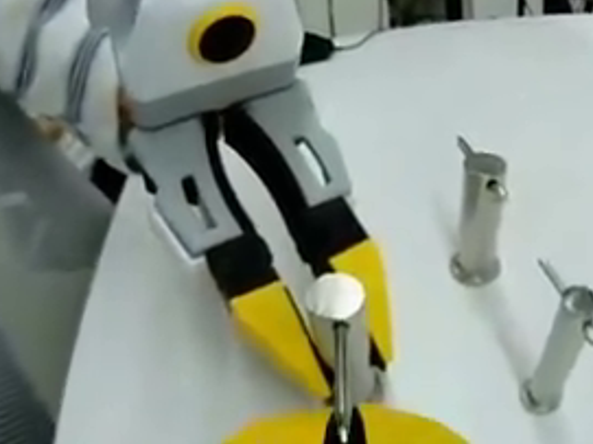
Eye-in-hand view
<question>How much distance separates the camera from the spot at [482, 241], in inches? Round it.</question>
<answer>Approximately 8 in</answer>
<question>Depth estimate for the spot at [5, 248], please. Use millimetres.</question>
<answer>Approximately 254 mm</answer>
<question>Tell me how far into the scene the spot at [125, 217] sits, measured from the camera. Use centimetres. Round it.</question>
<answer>Approximately 32 cm</answer>
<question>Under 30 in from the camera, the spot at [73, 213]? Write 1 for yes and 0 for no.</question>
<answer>1</answer>
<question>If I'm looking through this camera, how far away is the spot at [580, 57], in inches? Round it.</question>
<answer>Approximately 16 in</answer>
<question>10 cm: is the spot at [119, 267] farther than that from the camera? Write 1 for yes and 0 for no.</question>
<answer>1</answer>
